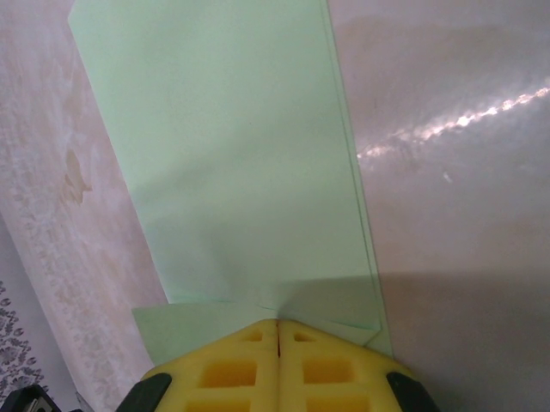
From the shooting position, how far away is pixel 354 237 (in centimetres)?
6.6

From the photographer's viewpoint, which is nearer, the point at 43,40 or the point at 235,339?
the point at 235,339

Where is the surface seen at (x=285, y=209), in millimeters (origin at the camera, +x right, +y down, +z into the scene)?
(2, 0, 77)

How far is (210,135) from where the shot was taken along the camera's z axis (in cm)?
8.8

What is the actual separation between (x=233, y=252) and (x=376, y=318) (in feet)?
0.149

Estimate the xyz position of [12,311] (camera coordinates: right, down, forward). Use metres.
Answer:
(-0.471, 0.182, 0.600)

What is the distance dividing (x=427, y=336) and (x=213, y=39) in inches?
3.01

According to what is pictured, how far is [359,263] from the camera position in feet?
0.221

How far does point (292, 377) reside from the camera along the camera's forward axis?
0.062 m

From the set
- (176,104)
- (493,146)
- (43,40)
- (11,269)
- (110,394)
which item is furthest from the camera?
(11,269)

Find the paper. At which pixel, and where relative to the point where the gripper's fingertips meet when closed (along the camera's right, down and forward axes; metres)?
(232, 146), offset (-0.011, -0.051, -0.010)

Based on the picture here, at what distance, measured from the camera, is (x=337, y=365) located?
0.071 meters

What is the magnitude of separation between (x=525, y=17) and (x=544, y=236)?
2.7 cm

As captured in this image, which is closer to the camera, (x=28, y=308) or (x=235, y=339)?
(x=235, y=339)

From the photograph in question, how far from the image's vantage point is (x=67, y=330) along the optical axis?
441 millimetres

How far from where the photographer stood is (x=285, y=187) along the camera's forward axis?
0.075 m

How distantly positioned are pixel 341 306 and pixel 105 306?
21.8 cm

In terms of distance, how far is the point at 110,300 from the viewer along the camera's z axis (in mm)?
223
